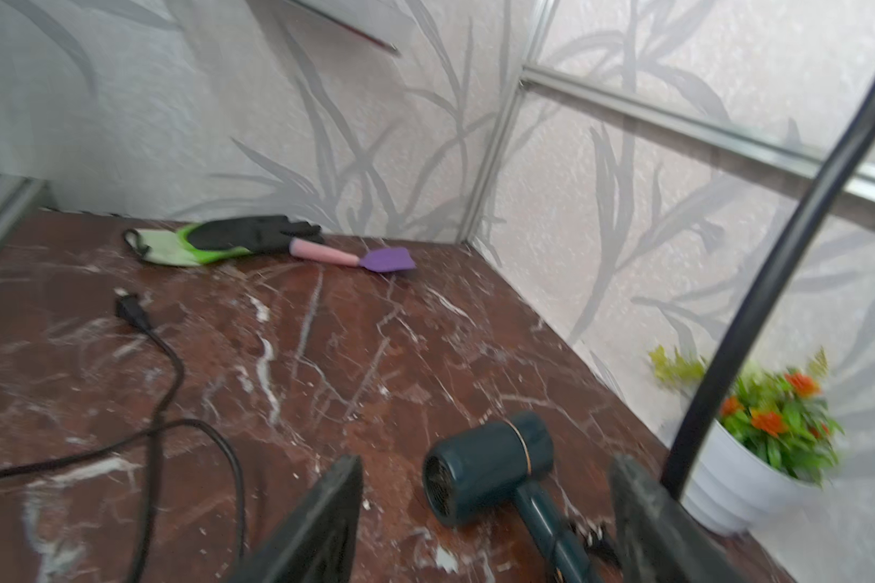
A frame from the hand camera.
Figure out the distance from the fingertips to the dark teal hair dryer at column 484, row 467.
It's 9.9in.

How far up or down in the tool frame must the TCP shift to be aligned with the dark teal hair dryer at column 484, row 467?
The gripper should go 8.0in down.

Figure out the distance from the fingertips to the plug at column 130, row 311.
It's 17.6in.

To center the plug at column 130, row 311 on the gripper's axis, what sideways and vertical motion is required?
The gripper should go 14.1in left and 4.5in down.

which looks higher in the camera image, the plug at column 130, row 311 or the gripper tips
In the camera image, the plug at column 130, row 311 appears higher than the gripper tips.

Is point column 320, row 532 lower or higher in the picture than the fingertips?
Point column 320, row 532 is lower in the picture.

